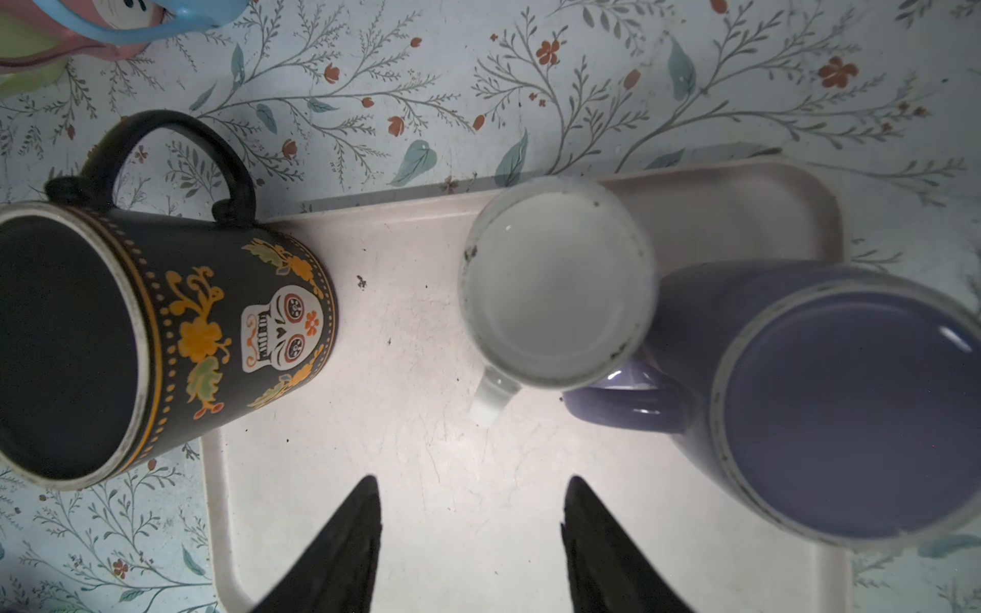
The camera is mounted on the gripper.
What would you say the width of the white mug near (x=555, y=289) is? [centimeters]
5.4 centimeters

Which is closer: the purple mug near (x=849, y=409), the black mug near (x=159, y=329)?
the purple mug

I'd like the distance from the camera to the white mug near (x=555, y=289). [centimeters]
9.6 centimeters

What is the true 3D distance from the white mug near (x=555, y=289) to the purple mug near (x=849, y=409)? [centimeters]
8.9 centimeters

